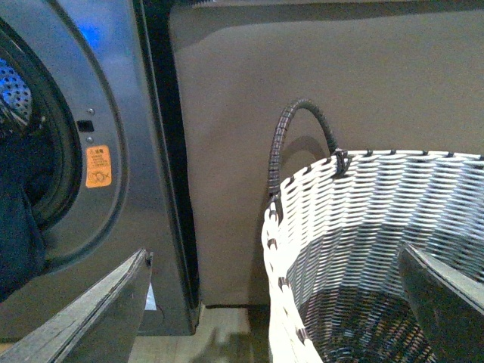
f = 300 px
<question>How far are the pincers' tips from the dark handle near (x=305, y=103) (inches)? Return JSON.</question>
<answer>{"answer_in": 7.7}</answer>
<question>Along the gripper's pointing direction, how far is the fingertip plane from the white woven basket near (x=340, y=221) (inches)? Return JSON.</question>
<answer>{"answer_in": 8.3}</answer>
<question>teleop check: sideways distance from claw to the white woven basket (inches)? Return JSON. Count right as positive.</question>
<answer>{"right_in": 4.3}</answer>
